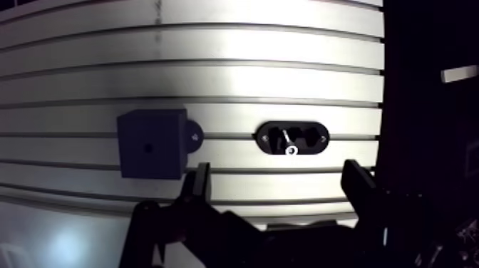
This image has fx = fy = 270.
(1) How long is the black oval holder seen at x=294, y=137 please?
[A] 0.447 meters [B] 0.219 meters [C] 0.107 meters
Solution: [C]
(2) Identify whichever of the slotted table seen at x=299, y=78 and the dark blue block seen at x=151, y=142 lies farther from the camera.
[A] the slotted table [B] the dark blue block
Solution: [A]
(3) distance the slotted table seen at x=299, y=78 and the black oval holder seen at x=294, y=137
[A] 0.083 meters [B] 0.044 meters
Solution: [A]
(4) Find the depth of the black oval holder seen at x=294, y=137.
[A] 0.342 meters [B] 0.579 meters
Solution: [A]
